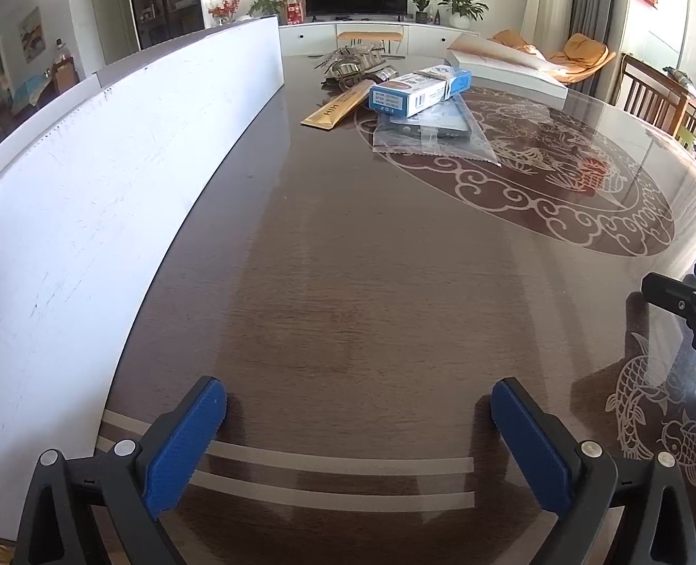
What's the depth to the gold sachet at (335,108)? 274 mm
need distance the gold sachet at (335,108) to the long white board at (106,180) 228 mm
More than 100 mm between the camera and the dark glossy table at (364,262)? yes
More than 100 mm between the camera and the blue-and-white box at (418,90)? yes
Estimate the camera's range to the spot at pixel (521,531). 77 mm
